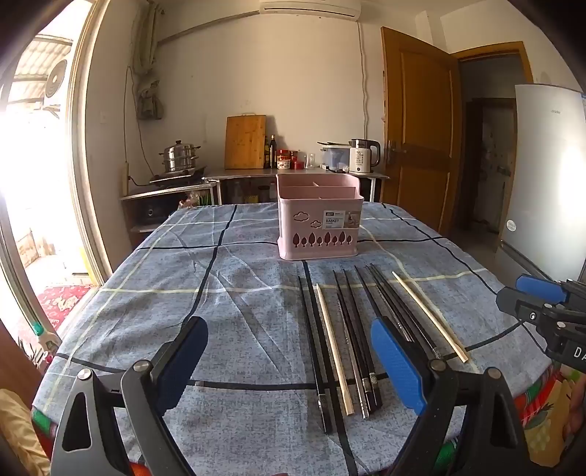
From the lens, point (423, 187) is about 59 inches away.
The distance between the camera and point (392, 164) comes out to 55 inches.
Point (194, 159) sits 54 inches from the camera.
